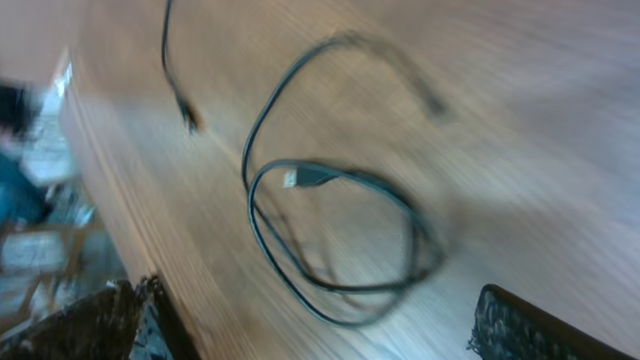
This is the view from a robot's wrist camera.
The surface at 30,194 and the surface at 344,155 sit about 196.1 cm from each other.
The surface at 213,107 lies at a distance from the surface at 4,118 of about 421.6 cm.
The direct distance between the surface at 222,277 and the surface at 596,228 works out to 30.4 cm.
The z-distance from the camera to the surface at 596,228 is 17.9 cm.
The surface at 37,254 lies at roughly 192.0 cm from the camera.
